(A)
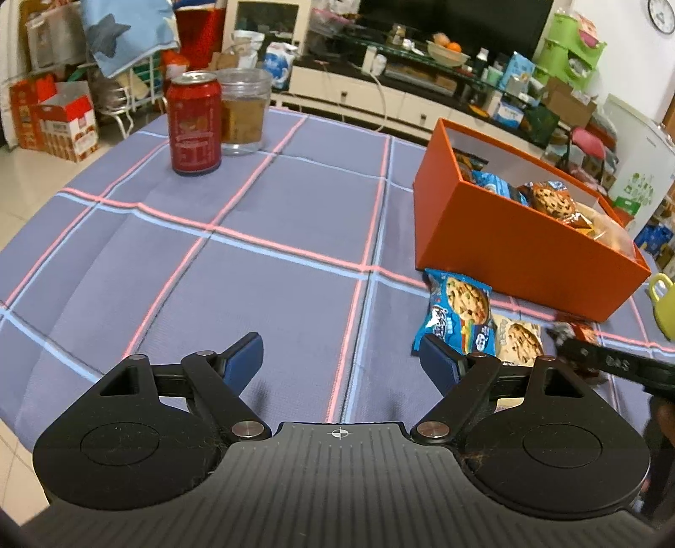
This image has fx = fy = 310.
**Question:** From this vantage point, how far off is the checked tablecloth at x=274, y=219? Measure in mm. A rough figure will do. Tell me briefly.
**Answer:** 304 millimeters from the camera.

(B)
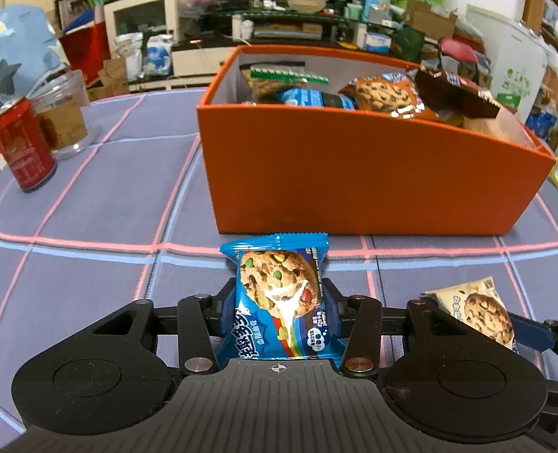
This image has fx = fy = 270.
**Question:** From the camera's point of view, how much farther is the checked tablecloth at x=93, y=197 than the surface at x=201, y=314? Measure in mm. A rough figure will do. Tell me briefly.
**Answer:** 140 millimeters.

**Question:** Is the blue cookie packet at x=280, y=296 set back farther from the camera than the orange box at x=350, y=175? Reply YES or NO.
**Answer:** NO.

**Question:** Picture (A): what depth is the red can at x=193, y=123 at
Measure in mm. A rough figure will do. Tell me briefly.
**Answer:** Around 283 millimeters.

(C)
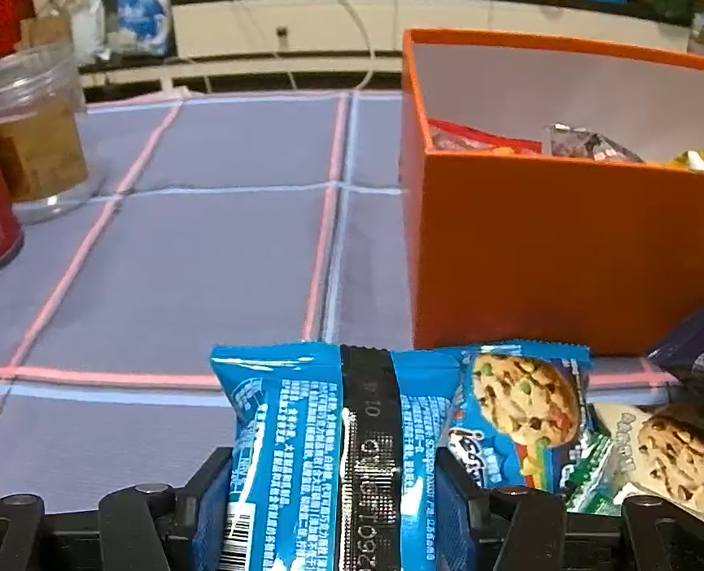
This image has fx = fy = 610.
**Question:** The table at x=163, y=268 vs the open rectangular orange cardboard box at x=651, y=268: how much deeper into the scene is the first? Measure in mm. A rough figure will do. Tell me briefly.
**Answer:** 97 millimeters more distance.

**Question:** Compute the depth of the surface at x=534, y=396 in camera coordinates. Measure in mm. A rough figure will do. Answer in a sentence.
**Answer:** The depth is 219 millimeters.

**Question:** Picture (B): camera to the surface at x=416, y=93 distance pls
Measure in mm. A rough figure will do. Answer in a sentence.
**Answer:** It's 173 millimeters away.

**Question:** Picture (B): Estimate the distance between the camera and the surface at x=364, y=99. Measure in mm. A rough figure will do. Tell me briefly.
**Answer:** Estimated at 188 millimeters.

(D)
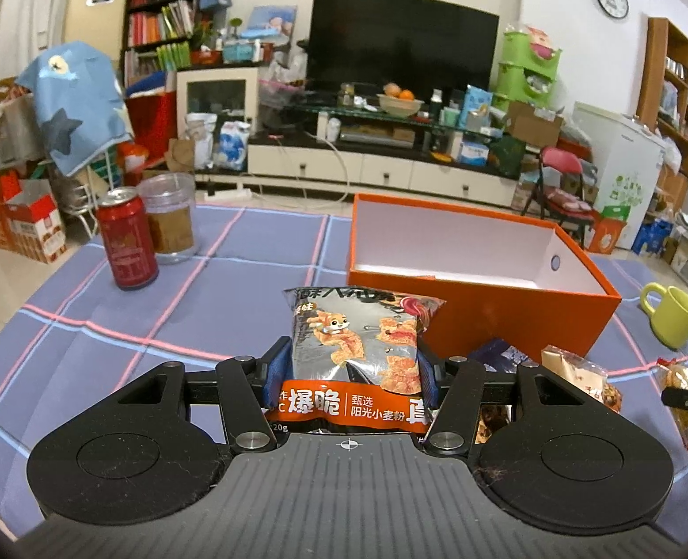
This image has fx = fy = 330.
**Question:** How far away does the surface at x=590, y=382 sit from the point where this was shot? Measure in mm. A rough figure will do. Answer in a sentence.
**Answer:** It's about 226 millimeters away.

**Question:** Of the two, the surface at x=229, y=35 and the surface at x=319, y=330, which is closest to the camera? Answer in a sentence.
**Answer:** The surface at x=319, y=330 is nearer.

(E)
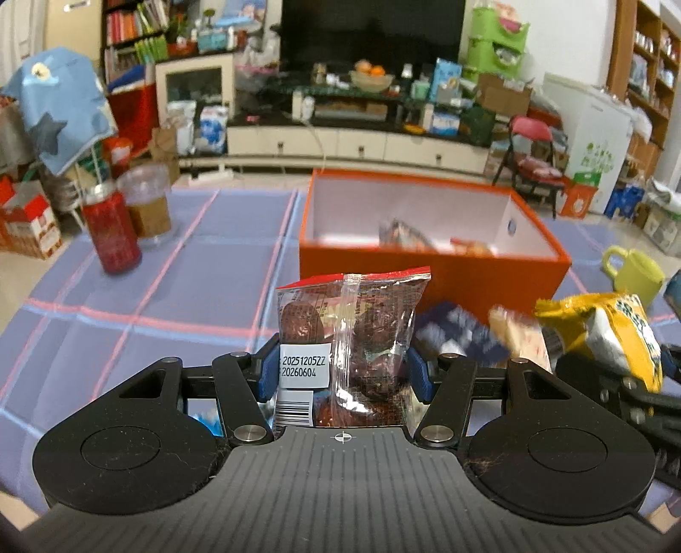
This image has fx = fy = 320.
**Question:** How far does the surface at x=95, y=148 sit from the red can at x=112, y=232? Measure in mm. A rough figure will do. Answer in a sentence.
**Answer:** It's about 1092 millimeters.

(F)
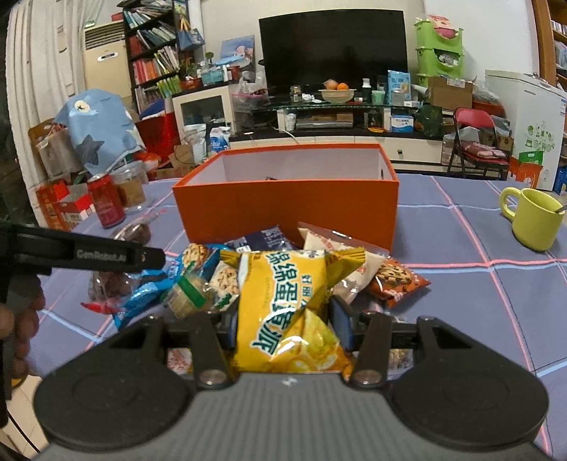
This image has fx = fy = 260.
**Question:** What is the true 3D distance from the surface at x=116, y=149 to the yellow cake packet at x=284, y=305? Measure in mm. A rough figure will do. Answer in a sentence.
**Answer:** My estimate is 1532 millimeters.

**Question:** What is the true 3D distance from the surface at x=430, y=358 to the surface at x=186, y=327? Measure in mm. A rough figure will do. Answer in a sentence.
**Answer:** It's about 80 millimeters.

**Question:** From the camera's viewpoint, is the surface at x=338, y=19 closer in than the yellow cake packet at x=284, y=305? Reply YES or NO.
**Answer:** NO.

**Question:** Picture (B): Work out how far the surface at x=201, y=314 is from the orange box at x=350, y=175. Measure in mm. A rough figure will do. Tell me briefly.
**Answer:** 116 millimeters

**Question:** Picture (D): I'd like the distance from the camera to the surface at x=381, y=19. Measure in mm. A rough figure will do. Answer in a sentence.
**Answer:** It's 1326 millimeters away.

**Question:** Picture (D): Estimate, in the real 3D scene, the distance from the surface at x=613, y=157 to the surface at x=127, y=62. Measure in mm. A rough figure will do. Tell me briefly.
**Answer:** ~3066 millimeters

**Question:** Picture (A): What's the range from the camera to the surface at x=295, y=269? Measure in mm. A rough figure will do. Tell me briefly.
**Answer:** Somewhere near 267 millimeters.

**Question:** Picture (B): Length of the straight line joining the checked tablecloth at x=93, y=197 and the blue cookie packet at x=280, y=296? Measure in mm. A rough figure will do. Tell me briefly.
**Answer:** ~220 millimeters

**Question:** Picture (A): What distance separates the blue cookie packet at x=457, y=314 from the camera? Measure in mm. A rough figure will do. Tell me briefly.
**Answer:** Roughly 238 millimeters.

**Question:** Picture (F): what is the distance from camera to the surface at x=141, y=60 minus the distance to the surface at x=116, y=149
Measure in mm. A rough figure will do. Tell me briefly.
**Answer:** 522 millimeters, approximately.

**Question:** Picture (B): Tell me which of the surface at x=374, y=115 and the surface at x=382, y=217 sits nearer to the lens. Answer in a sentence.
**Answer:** The closer one is the surface at x=374, y=115.

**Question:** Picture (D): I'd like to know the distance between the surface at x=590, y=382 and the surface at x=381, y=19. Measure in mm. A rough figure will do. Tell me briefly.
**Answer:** Somewhere around 1824 millimeters.

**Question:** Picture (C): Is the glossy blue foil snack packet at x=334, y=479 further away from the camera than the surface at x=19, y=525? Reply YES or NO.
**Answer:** YES.

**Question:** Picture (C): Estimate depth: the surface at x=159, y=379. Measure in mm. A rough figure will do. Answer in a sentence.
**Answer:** It's 264 millimeters away.

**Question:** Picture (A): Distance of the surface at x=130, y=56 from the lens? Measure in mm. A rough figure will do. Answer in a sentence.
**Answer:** I'd estimate 760 millimeters.

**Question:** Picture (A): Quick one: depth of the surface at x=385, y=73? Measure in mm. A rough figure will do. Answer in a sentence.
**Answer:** It's 1353 millimeters away.

